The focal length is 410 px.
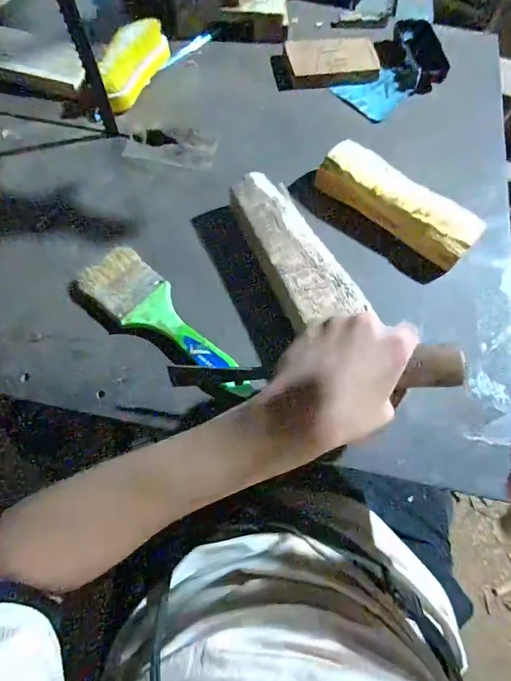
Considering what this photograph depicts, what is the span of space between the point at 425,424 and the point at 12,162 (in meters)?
0.507

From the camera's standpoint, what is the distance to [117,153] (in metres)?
0.472

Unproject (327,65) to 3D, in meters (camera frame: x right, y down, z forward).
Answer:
(0.093, -0.355, 0.531)

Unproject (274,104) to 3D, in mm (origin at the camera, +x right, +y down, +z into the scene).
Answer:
(24, -295, 514)

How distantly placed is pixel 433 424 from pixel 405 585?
175 millimetres

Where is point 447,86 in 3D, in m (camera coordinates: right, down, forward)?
(0.304, -0.403, 0.656)

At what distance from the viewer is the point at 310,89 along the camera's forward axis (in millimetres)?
529

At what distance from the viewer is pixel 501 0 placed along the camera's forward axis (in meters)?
0.967

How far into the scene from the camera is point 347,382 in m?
0.283

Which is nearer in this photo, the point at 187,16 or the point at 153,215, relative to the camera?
the point at 153,215

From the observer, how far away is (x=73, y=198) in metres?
0.447

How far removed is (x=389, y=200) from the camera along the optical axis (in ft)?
1.389

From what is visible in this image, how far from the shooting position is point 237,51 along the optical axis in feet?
1.784

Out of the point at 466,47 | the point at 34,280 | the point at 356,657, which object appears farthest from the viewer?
the point at 466,47

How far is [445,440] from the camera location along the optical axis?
1.230 ft

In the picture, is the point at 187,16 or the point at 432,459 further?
the point at 187,16

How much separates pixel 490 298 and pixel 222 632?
1.320ft

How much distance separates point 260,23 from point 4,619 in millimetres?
671

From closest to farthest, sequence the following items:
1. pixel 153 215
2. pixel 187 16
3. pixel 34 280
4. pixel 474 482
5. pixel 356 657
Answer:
pixel 356 657 → pixel 474 482 → pixel 34 280 → pixel 153 215 → pixel 187 16

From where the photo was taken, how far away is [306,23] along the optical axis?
0.574 m

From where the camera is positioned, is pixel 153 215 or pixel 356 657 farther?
pixel 153 215

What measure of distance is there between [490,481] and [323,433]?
17.5 centimetres

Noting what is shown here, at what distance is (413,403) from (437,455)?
0.049 metres
